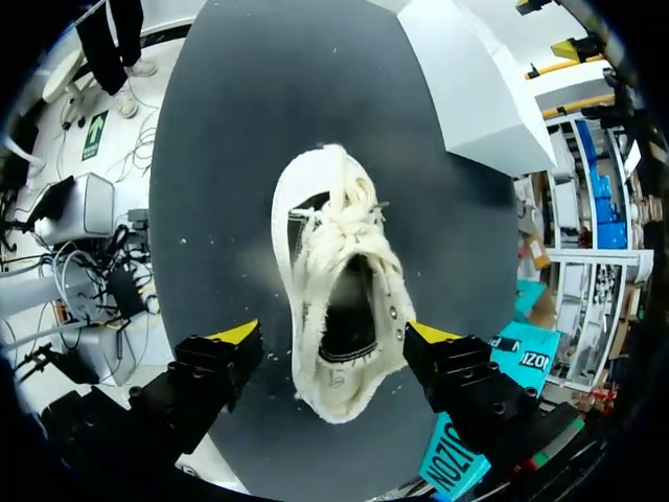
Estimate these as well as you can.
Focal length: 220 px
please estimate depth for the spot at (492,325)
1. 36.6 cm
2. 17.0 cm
1.
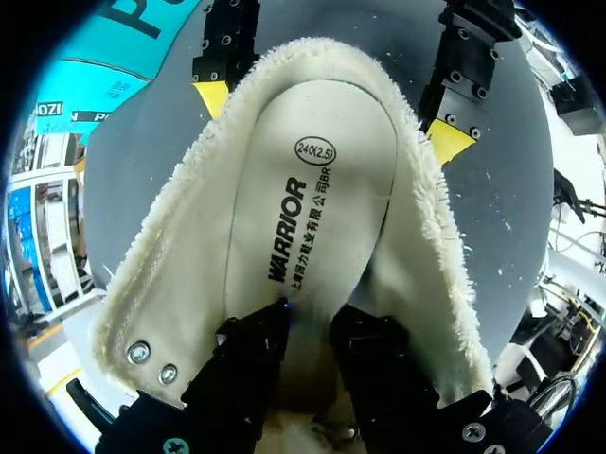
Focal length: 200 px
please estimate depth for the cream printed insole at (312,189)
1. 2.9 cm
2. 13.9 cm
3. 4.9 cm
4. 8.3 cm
4.
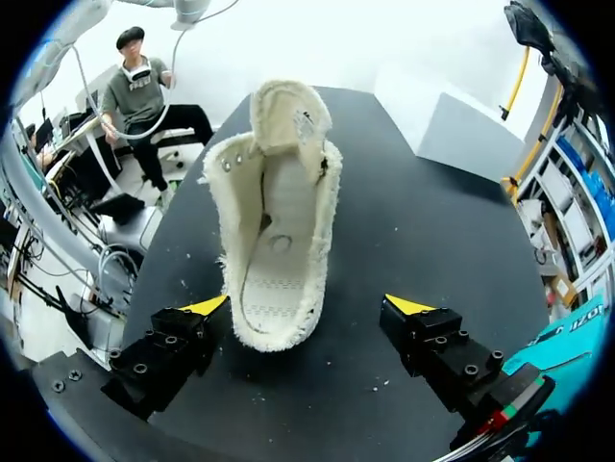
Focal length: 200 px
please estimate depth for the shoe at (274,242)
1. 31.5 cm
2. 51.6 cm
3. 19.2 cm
3.
